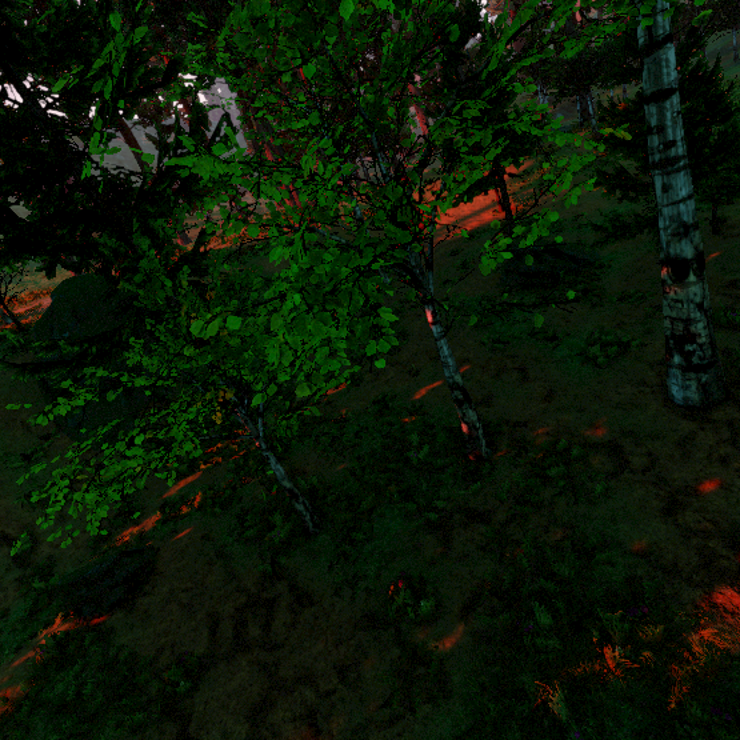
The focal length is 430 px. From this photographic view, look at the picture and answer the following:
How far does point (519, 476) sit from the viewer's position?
696 centimetres

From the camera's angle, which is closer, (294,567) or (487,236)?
(294,567)

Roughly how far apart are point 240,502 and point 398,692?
17.4ft

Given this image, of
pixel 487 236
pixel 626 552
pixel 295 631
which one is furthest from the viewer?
pixel 487 236

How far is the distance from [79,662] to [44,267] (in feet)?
23.6

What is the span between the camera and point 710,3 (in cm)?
3527

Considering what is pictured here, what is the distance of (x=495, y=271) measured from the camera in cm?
1588

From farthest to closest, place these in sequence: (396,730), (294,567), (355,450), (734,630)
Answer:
(355,450) → (294,567) → (396,730) → (734,630)

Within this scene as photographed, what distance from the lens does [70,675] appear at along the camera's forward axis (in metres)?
6.66

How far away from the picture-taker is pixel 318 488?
339 inches

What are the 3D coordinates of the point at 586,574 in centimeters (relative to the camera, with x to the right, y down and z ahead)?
(273, 255, 539)

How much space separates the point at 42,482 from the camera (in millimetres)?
12708

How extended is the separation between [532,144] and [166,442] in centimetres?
1725

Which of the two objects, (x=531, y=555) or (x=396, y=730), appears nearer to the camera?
(x=396, y=730)

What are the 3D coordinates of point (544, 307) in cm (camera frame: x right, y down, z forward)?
(492, -179, 1174)

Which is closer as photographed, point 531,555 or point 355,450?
point 531,555

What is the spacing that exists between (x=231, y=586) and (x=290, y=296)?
6.52 m

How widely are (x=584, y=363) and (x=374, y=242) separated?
268 inches

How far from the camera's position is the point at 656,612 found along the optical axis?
15.4ft

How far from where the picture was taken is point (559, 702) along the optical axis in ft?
13.8

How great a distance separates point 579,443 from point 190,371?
43.3 feet

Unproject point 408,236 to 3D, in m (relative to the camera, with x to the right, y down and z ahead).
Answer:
(0.38, -1.28, 3.99)

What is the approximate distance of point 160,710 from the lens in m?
6.12
